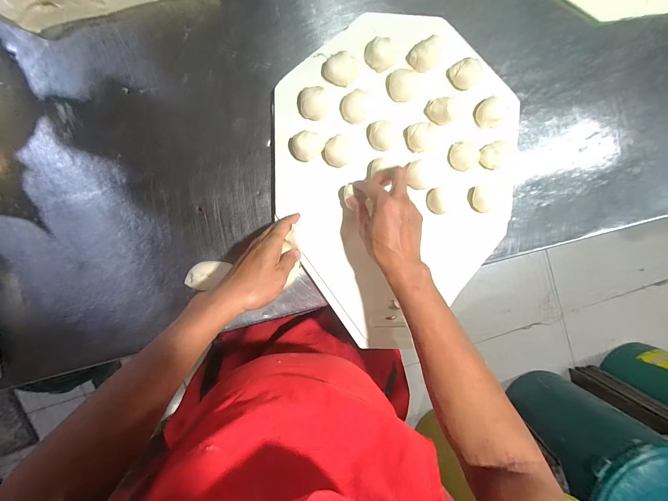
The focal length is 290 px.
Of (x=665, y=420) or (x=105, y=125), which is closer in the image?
(x=105, y=125)

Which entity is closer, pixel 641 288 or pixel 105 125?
pixel 105 125

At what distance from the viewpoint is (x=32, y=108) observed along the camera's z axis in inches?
18.84

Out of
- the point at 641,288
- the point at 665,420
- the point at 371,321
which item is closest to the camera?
the point at 371,321

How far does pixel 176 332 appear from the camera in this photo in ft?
1.052

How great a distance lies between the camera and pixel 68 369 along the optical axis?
0.496m

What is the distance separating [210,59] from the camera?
0.479 meters

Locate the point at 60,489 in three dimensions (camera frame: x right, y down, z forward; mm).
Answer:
(-227, 199, 244)

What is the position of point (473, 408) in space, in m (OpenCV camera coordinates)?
(0.151, 0.171, 0.319)

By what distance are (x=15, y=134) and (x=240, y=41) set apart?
0.401 metres

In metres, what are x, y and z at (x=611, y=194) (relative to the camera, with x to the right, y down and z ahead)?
(0.500, -0.100, 0.528)

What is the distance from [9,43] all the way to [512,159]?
2.752 feet

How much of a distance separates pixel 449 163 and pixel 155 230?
0.513 meters

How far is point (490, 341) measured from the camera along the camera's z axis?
1.436 meters

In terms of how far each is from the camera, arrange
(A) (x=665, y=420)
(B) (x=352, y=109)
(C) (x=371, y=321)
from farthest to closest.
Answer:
(A) (x=665, y=420), (C) (x=371, y=321), (B) (x=352, y=109)

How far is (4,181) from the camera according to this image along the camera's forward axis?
0.489 m

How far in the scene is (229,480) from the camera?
9.31 inches

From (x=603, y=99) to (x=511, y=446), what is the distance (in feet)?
1.940

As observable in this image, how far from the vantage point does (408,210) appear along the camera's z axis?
401 mm

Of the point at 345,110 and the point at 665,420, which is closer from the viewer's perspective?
the point at 345,110

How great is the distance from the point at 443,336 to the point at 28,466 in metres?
0.406

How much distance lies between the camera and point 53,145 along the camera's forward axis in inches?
19.19

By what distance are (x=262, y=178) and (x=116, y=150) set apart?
245 mm
